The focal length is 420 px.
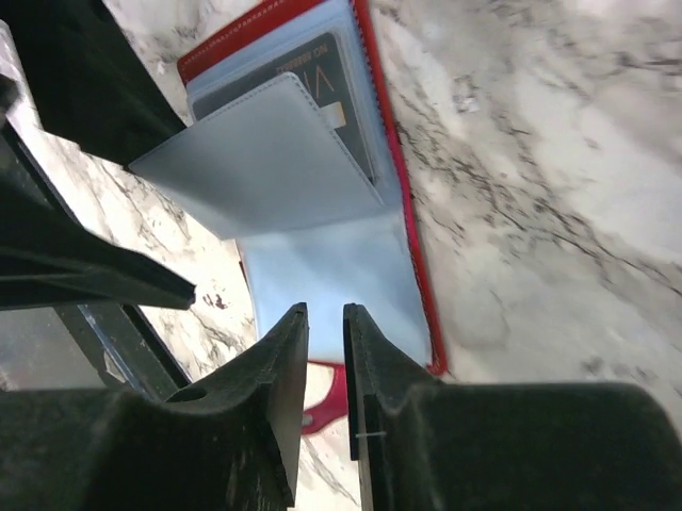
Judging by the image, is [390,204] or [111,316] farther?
[111,316]

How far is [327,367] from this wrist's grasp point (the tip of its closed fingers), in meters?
0.076

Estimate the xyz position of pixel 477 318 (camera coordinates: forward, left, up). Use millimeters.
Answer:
(158, -50, -23)

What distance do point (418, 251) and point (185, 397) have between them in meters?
0.109

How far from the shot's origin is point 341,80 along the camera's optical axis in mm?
143

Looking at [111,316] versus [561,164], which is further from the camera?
[111,316]

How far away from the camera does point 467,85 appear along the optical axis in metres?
0.132

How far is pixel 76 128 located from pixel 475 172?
14.9 cm

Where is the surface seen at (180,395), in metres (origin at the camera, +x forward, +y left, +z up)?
(0.074, 0.029, -0.024)

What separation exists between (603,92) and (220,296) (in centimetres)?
21.2

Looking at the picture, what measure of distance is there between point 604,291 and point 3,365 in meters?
0.842

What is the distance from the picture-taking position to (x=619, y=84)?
0.110 metres

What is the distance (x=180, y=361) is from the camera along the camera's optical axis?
0.311 metres

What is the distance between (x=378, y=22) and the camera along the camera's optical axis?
141mm

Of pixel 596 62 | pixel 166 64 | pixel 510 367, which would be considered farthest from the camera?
pixel 166 64

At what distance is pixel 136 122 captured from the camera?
15.0 centimetres

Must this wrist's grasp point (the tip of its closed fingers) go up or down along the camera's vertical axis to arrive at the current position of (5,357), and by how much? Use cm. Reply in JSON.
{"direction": "down", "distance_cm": 13.2}

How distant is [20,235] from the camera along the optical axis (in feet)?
0.348

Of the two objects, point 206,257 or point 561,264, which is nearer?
point 561,264

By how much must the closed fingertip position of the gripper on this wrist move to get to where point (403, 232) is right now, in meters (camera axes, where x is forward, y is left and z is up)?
(0.011, -0.028, 0.029)

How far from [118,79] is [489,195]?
12.8 cm

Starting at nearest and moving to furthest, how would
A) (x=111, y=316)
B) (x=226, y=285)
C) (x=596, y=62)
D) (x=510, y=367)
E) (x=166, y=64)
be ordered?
(x=596, y=62)
(x=510, y=367)
(x=166, y=64)
(x=226, y=285)
(x=111, y=316)

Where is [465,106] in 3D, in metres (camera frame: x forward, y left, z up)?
(0.135, -0.039, 0.049)

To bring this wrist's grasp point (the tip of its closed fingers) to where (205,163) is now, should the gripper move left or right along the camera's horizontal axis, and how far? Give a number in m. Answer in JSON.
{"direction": "left", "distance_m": 0.047}

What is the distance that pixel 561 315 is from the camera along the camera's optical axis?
0.458 ft

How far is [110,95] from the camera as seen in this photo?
140 millimetres

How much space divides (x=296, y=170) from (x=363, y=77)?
0.040 m
